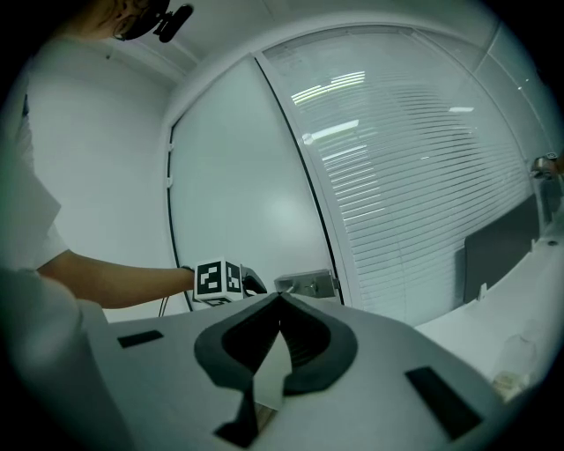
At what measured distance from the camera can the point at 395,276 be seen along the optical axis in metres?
0.32

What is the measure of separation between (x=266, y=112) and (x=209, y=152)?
36.3 cm

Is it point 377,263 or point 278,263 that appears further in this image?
point 278,263

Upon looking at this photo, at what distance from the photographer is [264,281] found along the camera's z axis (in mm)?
484

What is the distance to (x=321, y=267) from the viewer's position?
0.41 m

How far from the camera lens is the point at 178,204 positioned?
71.7cm

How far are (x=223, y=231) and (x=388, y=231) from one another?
0.62m

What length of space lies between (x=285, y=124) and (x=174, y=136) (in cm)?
104.0

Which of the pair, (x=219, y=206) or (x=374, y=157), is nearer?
(x=374, y=157)

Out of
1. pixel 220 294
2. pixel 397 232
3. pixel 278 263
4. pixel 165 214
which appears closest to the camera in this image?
pixel 220 294

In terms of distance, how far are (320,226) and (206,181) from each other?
59.1 centimetres

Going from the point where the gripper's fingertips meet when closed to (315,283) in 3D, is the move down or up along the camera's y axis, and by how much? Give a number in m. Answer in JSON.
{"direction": "down", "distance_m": 0.130}

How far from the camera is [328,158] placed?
1.270 feet

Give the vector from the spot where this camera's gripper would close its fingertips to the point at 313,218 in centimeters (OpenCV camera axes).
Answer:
(10.8, -7.9, 31.3)

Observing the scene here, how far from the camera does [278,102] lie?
0.46 metres

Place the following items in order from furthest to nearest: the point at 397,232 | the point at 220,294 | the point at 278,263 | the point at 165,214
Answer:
the point at 165,214 → the point at 278,263 → the point at 397,232 → the point at 220,294

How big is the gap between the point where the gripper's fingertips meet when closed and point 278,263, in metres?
0.37

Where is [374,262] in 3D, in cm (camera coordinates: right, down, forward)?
(27.9, 10.8, 34.4)

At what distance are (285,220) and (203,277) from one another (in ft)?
1.02

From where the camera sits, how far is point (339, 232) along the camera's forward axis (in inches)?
14.52

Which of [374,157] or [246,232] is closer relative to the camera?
[374,157]

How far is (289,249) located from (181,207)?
72.5 centimetres

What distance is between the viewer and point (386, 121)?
0.31 meters

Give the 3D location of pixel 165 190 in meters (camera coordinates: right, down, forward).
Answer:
(-0.844, -0.255, 0.761)

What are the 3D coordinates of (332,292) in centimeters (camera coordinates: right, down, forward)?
(16.1, 21.3, 38.1)

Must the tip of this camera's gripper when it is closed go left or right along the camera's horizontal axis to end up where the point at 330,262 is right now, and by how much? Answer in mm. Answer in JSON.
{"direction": "right", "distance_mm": 160}

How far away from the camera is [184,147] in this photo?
2.359 feet
